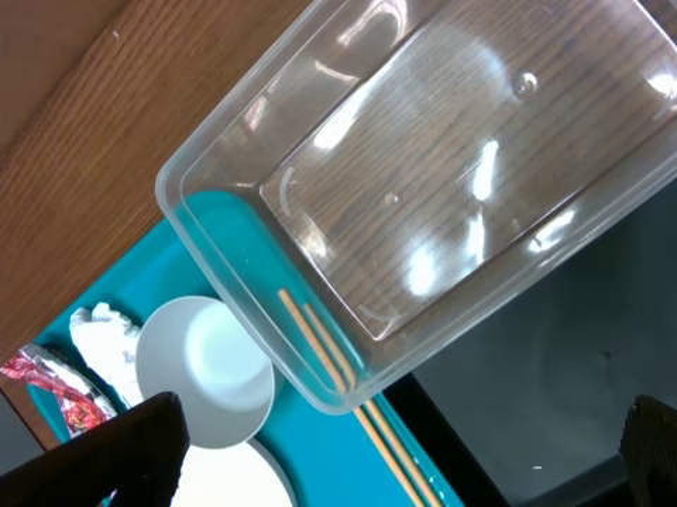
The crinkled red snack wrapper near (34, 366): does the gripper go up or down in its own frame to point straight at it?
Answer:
down
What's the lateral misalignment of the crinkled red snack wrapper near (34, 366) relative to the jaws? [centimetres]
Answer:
left by 32
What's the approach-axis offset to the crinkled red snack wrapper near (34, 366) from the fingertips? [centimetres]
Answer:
24
